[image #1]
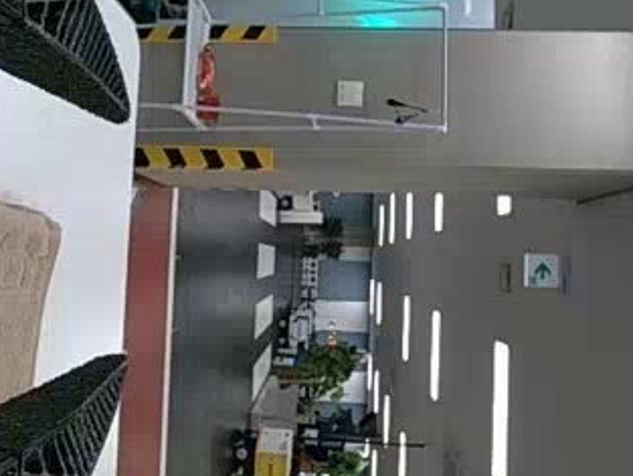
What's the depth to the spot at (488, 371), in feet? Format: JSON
{"value_ft": 14.2}
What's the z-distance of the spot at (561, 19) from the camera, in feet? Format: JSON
{"value_ft": 10.3}
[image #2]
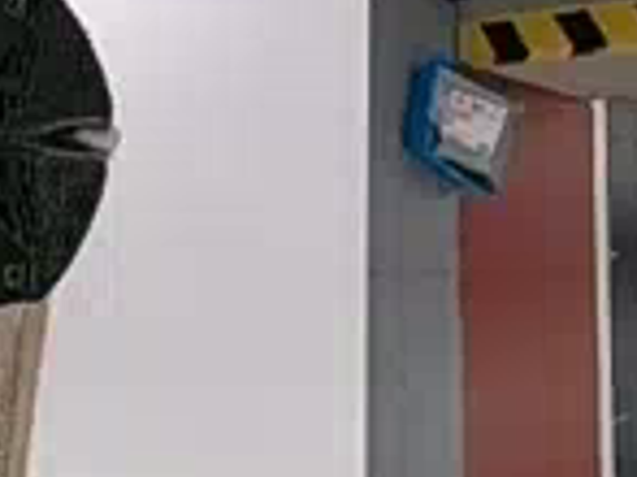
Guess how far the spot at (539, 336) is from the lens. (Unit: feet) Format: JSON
{"value_ft": 8.4}
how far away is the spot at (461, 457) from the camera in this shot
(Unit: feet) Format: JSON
{"value_ft": 7.3}
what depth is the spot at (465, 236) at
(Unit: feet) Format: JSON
{"value_ft": 7.3}
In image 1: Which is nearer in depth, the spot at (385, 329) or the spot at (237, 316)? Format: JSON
{"value": "spot at (237, 316)"}
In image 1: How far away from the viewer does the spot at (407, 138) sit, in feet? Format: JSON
{"value_ft": 6.9}
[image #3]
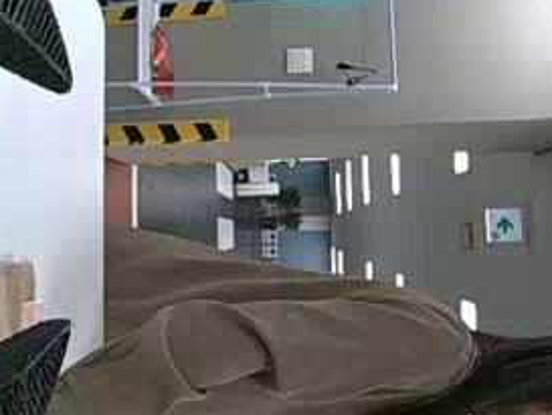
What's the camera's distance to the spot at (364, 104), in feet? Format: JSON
{"value_ft": 7.0}
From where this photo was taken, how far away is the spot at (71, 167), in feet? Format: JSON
{"value_ft": 1.8}
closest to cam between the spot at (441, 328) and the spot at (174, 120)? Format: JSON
{"value": "spot at (441, 328)"}
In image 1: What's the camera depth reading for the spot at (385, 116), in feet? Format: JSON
{"value_ft": 6.9}
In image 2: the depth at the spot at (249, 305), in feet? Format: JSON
{"value_ft": 1.4}
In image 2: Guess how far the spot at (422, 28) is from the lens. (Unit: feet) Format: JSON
{"value_ft": 6.7}
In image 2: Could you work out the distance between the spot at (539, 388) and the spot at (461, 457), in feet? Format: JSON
{"value_ft": 1.4}
